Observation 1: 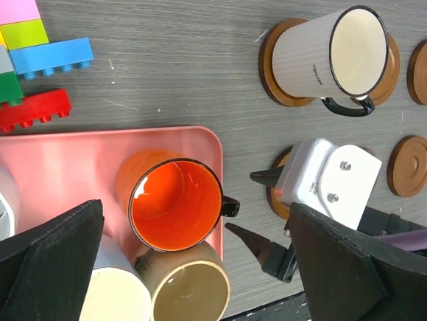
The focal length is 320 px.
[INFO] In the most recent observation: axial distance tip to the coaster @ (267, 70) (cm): 26
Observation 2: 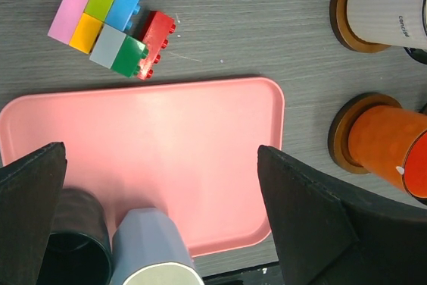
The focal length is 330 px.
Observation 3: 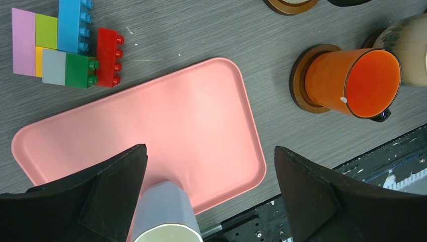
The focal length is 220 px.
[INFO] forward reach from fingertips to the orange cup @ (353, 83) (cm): 13
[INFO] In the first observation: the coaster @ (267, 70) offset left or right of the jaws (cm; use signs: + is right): 8
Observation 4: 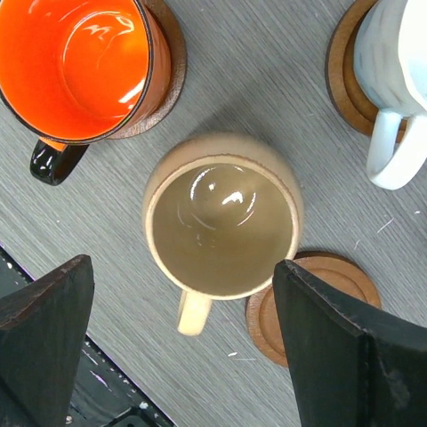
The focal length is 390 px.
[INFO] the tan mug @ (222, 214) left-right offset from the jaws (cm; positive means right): 3
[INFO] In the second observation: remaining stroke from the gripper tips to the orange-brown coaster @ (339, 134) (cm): 16
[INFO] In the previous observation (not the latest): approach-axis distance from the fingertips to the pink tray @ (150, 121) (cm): 11
